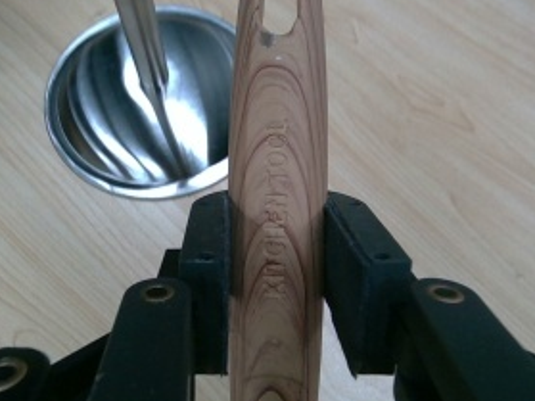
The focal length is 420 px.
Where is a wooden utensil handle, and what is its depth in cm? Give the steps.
Location: (279, 208)
Edge pixels: (232, 199), (325, 199)
Size in the image = 325 - 232 = 93 px
Actual size ≈ 2.1 cm
Depth = focal length * actual size / size in the image = 420 * 2.1 / 93 = 9.5 cm
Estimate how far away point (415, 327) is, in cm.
6.6
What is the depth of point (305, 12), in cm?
9.2
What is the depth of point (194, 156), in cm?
25.7
